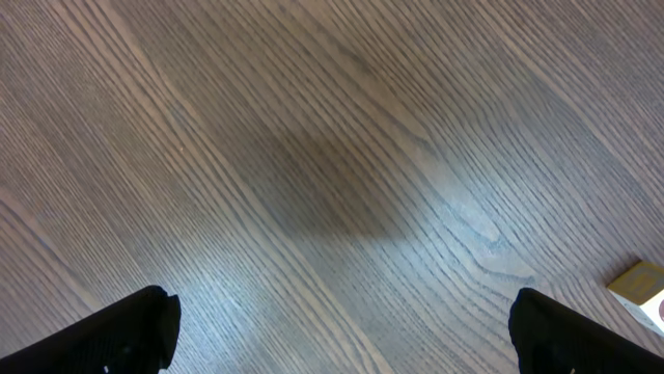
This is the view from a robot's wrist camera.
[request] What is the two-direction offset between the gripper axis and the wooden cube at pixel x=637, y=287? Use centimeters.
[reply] right: 19.3 cm; down: 7.7 cm
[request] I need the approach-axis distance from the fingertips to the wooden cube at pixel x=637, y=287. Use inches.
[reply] 3.6 in
